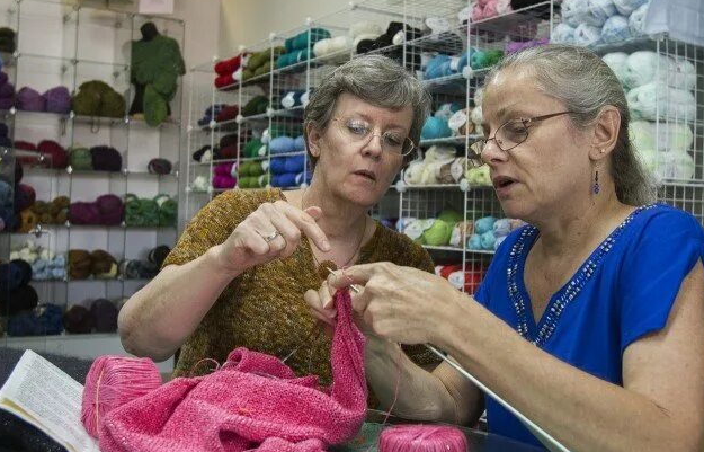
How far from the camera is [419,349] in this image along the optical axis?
69.5 inches

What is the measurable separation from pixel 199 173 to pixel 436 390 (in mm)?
5610

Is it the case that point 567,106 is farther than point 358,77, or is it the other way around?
point 358,77

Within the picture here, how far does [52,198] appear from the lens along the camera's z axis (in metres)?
6.44

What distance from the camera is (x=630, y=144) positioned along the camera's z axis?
1.55 meters

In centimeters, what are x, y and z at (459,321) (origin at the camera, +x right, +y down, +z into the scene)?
(15, 13, 112)

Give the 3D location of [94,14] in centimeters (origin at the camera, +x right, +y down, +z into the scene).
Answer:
(-210, -173, 666)

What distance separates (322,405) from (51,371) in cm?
41

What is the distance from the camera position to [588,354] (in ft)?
4.45

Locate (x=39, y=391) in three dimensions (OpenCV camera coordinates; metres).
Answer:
(-0.42, 0.22, 1.11)

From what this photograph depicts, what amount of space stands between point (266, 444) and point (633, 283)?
0.63m

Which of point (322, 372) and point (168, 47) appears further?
point (168, 47)

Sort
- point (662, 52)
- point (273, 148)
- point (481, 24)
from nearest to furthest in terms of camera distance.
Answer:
point (662, 52)
point (481, 24)
point (273, 148)

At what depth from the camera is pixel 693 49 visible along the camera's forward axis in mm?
2711

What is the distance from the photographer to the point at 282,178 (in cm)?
494

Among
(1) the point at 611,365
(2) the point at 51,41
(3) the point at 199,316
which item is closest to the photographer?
(1) the point at 611,365

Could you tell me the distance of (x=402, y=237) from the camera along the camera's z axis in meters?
2.09

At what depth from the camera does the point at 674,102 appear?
2.61m

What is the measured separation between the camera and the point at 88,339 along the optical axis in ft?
20.3

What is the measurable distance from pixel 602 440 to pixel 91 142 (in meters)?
6.25

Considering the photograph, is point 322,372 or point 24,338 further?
point 24,338

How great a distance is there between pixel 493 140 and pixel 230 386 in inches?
26.2

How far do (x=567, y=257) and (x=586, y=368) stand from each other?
227mm
